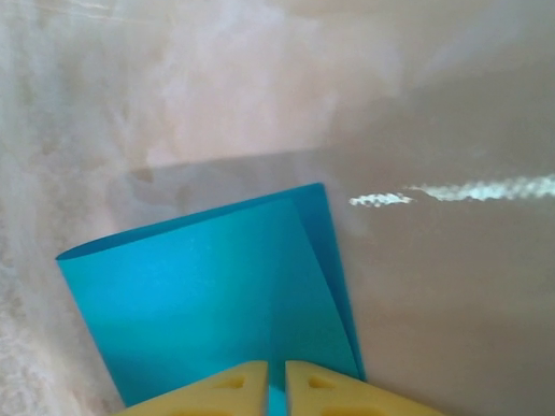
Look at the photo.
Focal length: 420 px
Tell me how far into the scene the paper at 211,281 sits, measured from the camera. Estimated at 10.0 cm.
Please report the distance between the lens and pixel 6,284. About 26.2 cm from the camera.
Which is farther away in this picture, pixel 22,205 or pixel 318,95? The more distant is pixel 22,205.
